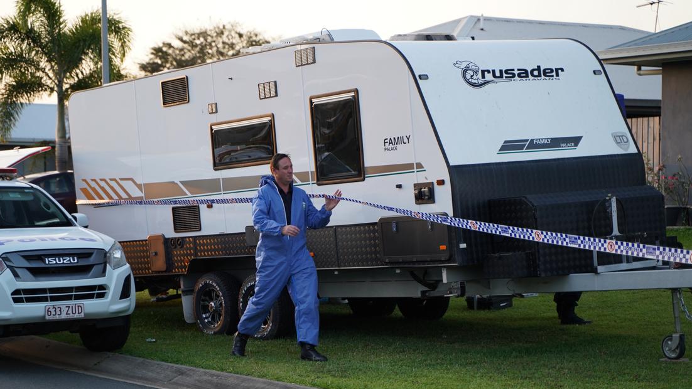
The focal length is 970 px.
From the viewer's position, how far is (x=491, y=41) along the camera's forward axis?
939 cm

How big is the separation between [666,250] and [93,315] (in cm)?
508

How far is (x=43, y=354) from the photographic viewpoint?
1015cm

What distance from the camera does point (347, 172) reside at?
9435 millimetres

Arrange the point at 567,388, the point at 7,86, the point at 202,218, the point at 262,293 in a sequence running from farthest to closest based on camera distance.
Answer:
1. the point at 7,86
2. the point at 202,218
3. the point at 262,293
4. the point at 567,388

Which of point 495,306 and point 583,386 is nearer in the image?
point 583,386

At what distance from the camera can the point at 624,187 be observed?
9291 millimetres

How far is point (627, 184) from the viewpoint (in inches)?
373

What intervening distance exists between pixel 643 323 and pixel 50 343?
637 cm

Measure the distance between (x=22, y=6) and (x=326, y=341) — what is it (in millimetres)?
18972

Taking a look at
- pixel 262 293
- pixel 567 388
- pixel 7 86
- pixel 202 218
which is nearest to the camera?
pixel 567 388

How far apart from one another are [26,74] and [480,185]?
20070 mm

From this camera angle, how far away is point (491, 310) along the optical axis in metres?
12.2

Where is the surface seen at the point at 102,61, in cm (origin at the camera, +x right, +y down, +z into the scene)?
(-617, -338, 2452)

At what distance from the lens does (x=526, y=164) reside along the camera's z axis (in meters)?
8.91

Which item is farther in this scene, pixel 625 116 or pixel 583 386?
pixel 625 116

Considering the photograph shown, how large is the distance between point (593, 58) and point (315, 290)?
3664mm

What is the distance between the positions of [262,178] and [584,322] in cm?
412

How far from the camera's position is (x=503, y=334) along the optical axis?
10.2 meters

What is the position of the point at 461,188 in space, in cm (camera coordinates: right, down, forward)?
(101, -5, 848)

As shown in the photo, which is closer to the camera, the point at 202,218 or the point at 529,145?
the point at 529,145

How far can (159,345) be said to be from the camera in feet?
32.9

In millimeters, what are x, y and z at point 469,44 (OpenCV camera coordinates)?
(1169, -1425, 9253)
